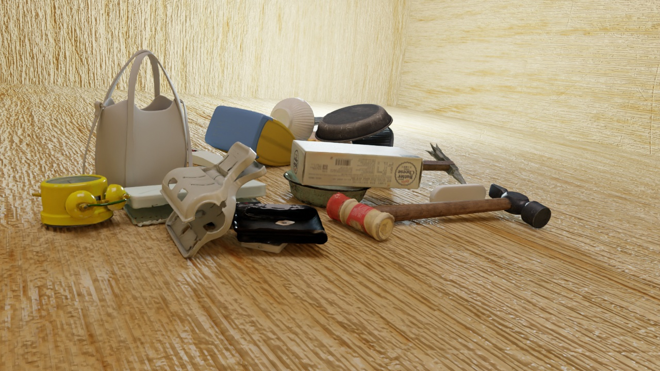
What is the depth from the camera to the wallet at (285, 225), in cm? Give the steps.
Edge pixels: (231, 224), (324, 228)
Physical size across the line of sight ≈ 11.7 cm
Size in the image = √((324 − 231)² + (228 − 224)²) = 93 px
Focal length ≈ 470 px
Depth = focal length × physical size / size in the image = 470 × 11.7 / 93 = 59.1 cm
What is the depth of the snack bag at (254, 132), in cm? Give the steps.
Edge pixels: (209, 121), (291, 148)
Physical size across the line of sight ≈ 19.9 cm
Size in the image = √((291 − 209)² + (148 − 121)²) = 86 px
Depth = focal length × physical size / size in the image = 470 × 19.9 / 86 = 108.8 cm
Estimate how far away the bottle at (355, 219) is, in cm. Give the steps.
Edge pixels: (328, 200), (392, 231)
Physical size across the line of sight ≈ 10.3 cm
Size in the image = √((392 − 328)² + (231 − 200)²) = 71 px
Depth = focal length × physical size / size in the image = 470 × 10.3 / 71 = 68.2 cm
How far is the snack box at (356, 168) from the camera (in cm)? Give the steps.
Edge pixels: (290, 162), (422, 169)
Physical size across the line of sight ≈ 22.7 cm
Size in the image = √((422 − 290)² + (169 − 162)²) = 132 px
Depth = focal length × physical size / size in the image = 470 × 22.7 / 132 = 80.8 cm
